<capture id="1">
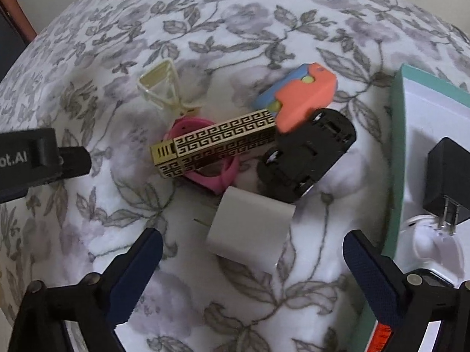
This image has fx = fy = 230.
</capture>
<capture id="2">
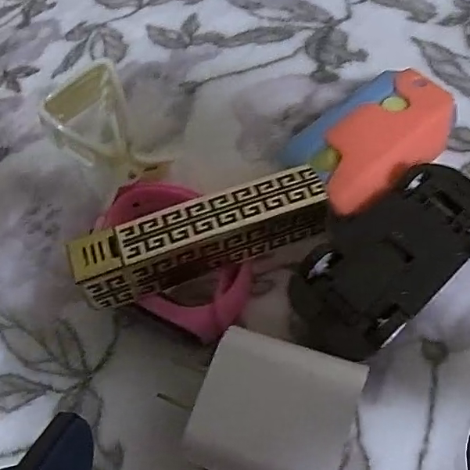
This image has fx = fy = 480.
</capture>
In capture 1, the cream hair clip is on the left.
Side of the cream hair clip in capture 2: left.
